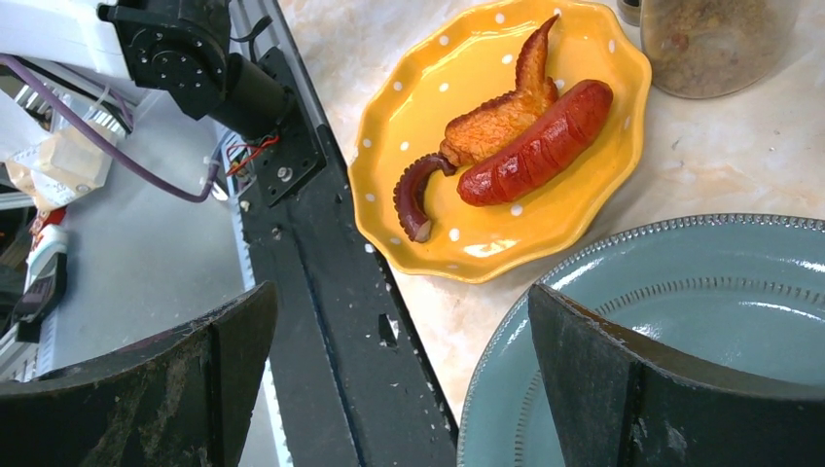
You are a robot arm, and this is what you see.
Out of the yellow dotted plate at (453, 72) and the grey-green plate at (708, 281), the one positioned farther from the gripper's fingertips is the yellow dotted plate.
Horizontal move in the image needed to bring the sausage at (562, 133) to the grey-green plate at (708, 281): right.
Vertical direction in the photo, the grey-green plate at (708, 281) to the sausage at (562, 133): up.
